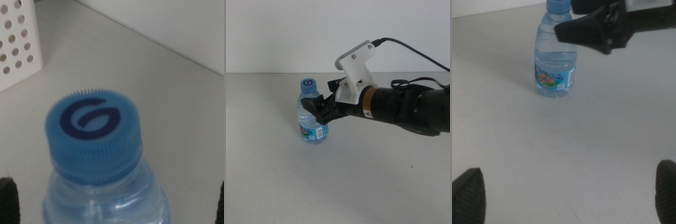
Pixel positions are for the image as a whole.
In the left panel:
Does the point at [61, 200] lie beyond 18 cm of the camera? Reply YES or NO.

YES

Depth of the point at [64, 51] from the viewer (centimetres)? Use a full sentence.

The point at [64, 51] is at a depth of 45.4 cm.

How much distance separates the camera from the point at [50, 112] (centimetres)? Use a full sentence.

From the viewpoint of this photo, the point at [50, 112] is 36.0 cm away.

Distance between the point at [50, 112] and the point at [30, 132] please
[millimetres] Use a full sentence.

The Euclidean distance from the point at [50, 112] to the point at [30, 132] measures 35 mm.

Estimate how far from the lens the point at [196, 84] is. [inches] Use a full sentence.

Looking through the camera, the point at [196, 84] is about 15.4 in away.

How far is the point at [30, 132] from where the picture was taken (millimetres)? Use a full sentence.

The depth of the point at [30, 132] is 338 mm.

